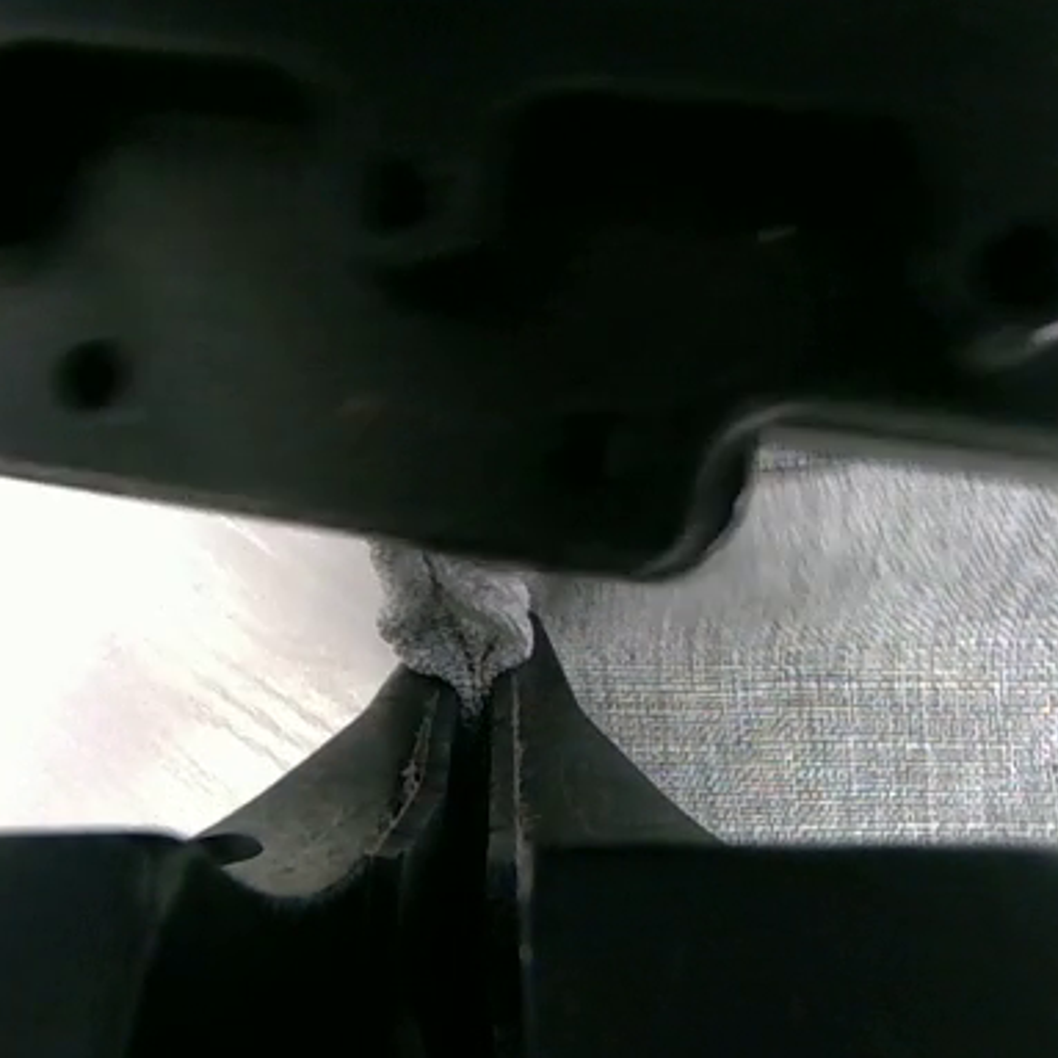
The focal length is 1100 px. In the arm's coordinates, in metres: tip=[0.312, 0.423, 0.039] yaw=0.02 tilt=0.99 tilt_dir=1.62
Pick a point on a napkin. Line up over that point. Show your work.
Napkin: at (1017, 664)
Going straight down, the gripper lands at: (490, 643)
Gap right in the picture: about 0.072 m
Gap up in the picture: about -0.004 m
Picture right, in the arm's axes = (cos(yaw), sin(yaw)) = (cos(0.02), sin(0.02)) = (1.000, 0.020)
Picture up, in the arm's axes = (-sin(yaw), cos(yaw)) = (-0.020, 1.000)
Move = gap right * picture right + gap up * picture up = 0.072 * (1.000, 0.020) + (-0.004) * (-0.020, 1.000) = (0.072, -0.003) m
Target = tip + move = (0.312, 0.423) + (0.072, -0.003) = (0.384, 0.420) m
Length of the move = sqrt(0.072^2 + (-0.003)^2) = 0.072 m
Lined up to begin with (within 0.02 m)? 0.072 >= 0.02, so no
